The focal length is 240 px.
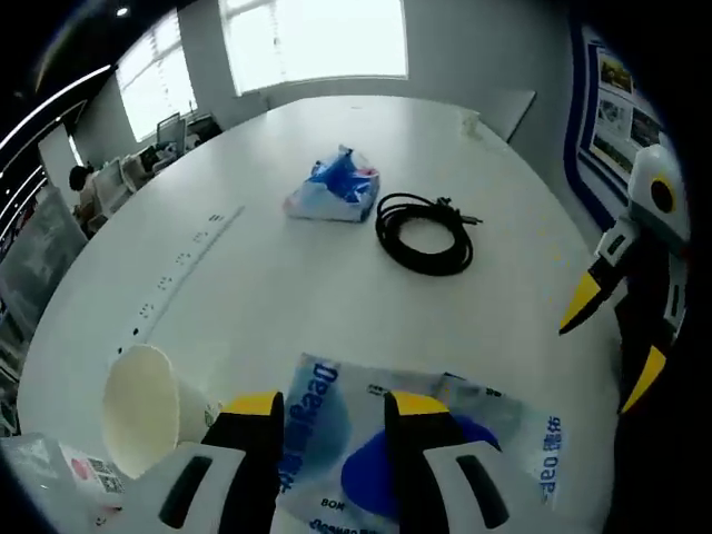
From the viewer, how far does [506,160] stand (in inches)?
15.03

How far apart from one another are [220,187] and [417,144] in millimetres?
420

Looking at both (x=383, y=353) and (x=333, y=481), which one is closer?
(x=333, y=481)

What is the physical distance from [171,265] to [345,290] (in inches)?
10.49

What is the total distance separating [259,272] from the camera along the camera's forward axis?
0.800 ft

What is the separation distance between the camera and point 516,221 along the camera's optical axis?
0.253 metres

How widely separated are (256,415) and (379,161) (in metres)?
0.404

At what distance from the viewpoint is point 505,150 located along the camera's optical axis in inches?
16.79

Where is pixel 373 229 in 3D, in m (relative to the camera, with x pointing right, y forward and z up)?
(0.030, 0.261, 0.058)

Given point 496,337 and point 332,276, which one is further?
point 332,276

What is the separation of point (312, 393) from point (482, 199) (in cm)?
32.4

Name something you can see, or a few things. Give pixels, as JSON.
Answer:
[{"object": "blue-framed poster board", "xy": [606, 95]}]

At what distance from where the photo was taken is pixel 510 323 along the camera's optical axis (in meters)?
0.174

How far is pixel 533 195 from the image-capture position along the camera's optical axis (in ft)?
0.958

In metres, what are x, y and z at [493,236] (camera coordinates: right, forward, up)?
(0.175, 0.240, 0.053)

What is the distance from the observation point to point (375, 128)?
0.514 meters

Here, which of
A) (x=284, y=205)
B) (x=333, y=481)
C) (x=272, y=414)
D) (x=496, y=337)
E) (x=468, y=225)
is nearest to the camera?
(x=272, y=414)

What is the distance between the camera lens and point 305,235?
270 mm
